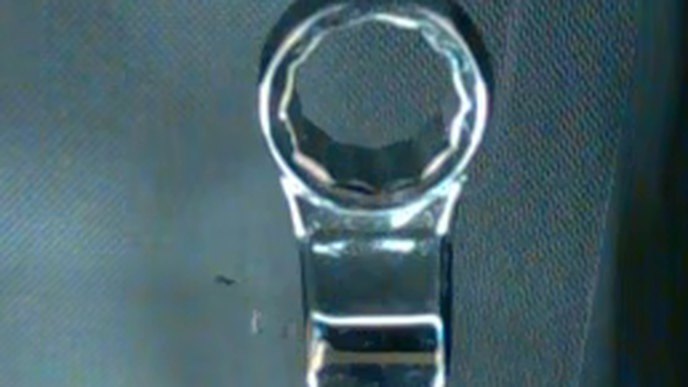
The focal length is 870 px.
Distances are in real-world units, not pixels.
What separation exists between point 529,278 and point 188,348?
0.186 ft

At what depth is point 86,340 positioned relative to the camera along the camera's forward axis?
0.472 feet

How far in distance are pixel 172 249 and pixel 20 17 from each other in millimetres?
41

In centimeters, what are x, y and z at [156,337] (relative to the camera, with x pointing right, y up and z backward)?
(-3.1, -2.4, -14.3)

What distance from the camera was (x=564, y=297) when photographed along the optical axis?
0.136 m

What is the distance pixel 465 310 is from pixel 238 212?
3.9cm

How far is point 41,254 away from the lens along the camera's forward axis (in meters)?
0.139

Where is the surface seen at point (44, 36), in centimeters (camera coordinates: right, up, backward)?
(-4.3, 2.2, -12.6)

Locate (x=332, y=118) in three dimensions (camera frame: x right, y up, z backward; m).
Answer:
(-0.002, 0.011, -0.127)

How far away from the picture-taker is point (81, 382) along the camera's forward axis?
0.482 ft

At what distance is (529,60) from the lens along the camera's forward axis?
12.4 centimetres

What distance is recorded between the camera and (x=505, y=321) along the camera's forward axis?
5.45 inches

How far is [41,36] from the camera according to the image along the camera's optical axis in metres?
0.126

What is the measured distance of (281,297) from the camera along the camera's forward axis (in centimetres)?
13.9

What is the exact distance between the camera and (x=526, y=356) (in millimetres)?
141

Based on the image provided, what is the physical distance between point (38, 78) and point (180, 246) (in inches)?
1.28

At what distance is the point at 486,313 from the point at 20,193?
0.075 m

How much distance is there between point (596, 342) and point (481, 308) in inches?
0.77
